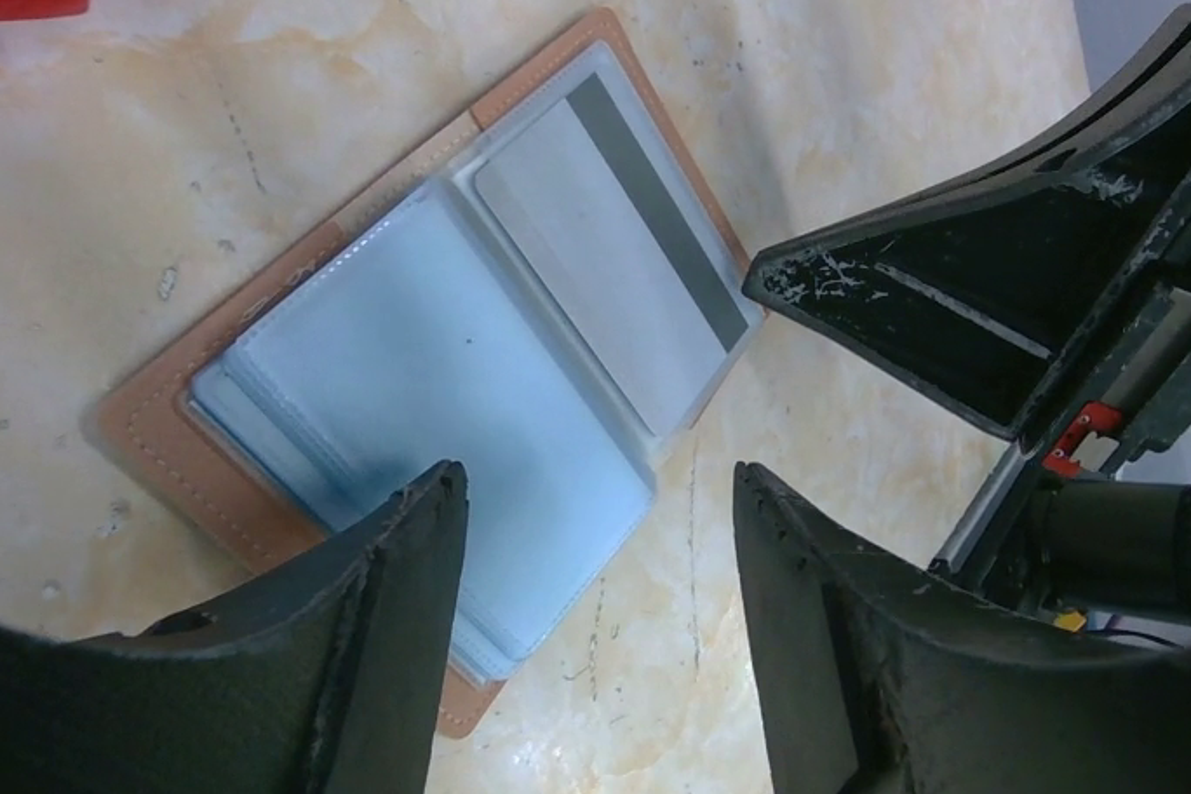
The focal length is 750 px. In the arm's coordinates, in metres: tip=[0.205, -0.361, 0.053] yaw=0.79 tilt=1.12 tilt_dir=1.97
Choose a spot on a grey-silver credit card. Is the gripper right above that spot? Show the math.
Grey-silver credit card: pixel (615, 262)
Spot straight below the gripper: (520, 479)
Gap right in the image ≈ 0.029 m
Gap up in the image ≈ 0.056 m
Image right, in the arm's axes = (cos(yaw), sin(yaw)) = (cos(0.79), sin(0.79)) = (0.704, 0.710)
Image up, in the arm's axes = (-sin(yaw), cos(yaw)) = (-0.710, 0.704)
Move = gap right × image right + gap up × image up = 0.029 × (0.704, 0.710) + 0.056 × (-0.710, 0.704) = (-0.019, 0.060) m
Goal = tip + move = (0.205, -0.361) + (-0.019, 0.060) = (0.186, -0.301) m
Distance to move = √((-0.019)² + 0.060²) = 0.063 m
Lined up (within 0.02 m)? 0.063 ≥ 0.02, so no
